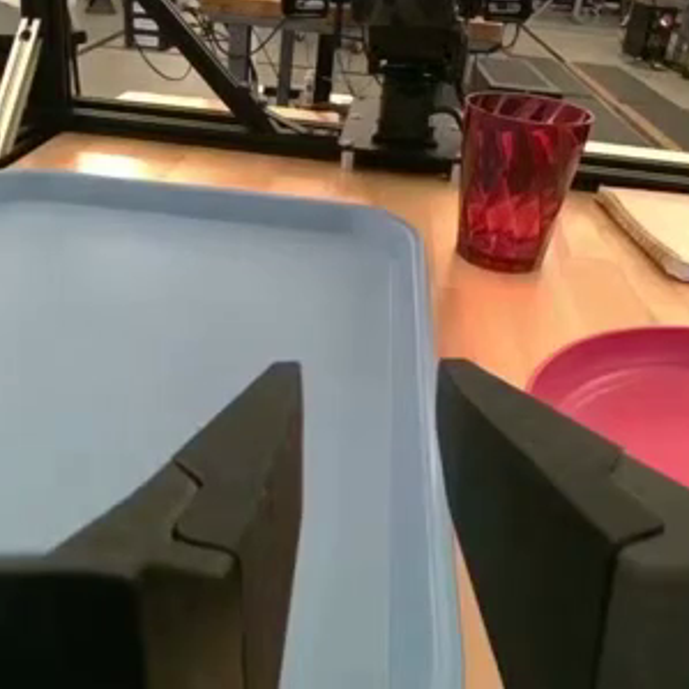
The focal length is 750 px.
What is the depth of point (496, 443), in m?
0.082
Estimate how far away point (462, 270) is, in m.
0.546
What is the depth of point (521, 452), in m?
0.076
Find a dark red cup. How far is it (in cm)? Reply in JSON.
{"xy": [526, 132], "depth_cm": 49.6}
